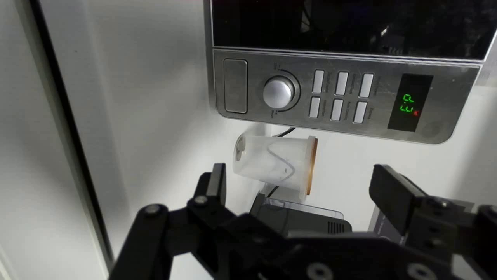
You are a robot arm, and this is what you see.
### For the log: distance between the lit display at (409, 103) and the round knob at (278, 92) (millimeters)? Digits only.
116

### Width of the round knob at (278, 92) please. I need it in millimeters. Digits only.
31

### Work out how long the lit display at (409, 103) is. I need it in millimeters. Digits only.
51

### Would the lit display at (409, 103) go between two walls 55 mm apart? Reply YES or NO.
YES

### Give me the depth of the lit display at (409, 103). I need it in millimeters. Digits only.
251

